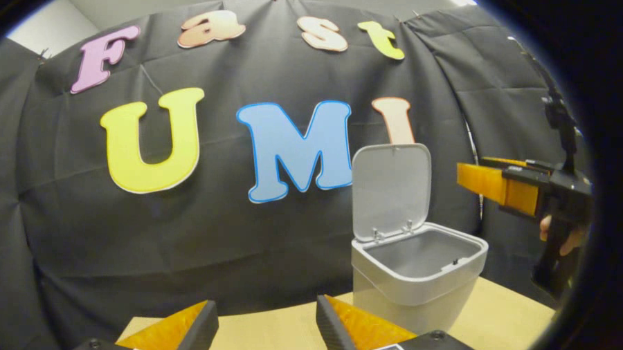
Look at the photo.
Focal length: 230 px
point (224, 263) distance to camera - 23in
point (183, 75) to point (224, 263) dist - 29in
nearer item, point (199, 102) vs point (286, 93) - point (199, 102)
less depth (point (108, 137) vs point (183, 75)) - point (108, 137)
